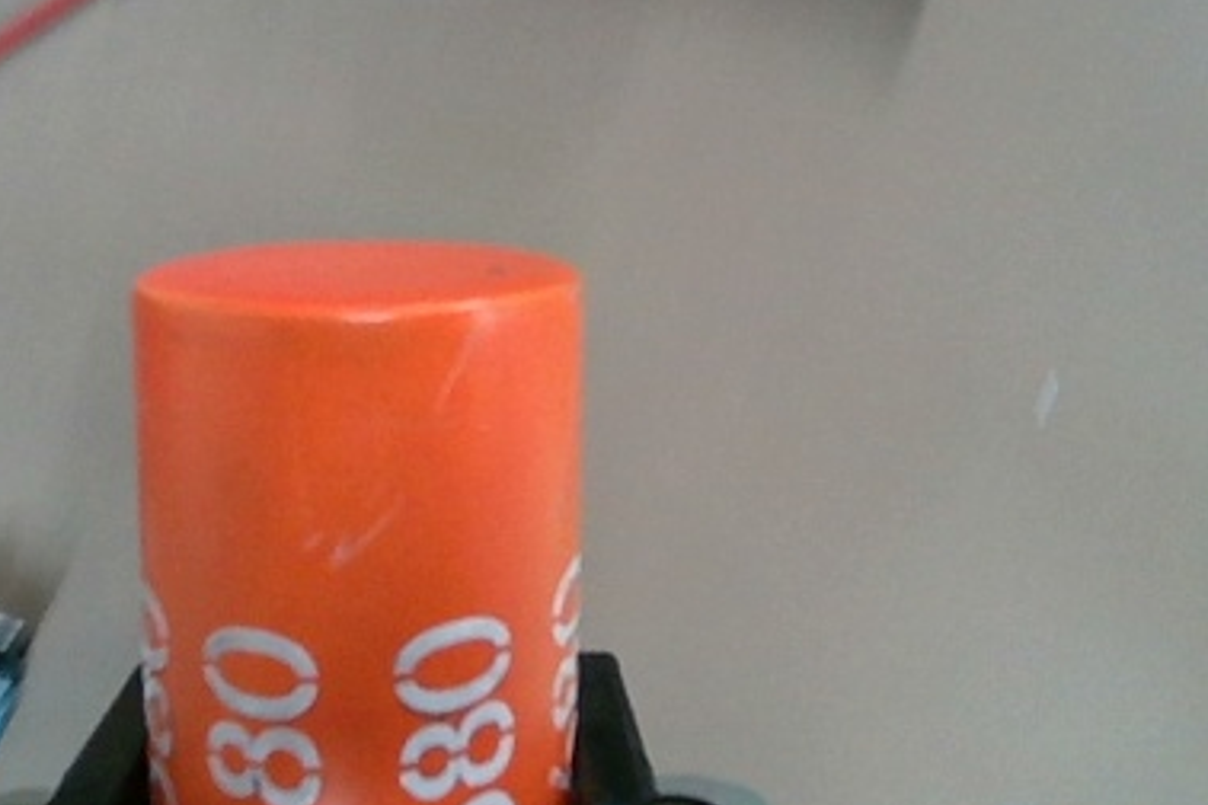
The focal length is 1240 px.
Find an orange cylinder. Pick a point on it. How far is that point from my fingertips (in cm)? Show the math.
Where the fingertips would meet: at (376, 721), depth ≈ 16.4 cm
Orange cylinder: at (362, 400), depth ≈ 10.4 cm
Ahead = object depth - fingertip depth = 10.4 - 16.4 = -6.0 cm
Right of the fingertips ≈ 0.3 cm
Down from the fingertips ≈ -5.0 cm
Straight-line distance = sqrt(ahead^2 + right^2 + down^2) = sqrt((-6.0)^2 + 0.3^2 + (-5.0)^2) = 7.8 cm
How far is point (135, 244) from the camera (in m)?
0.273
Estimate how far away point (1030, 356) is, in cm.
33.6
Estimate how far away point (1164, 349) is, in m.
0.347
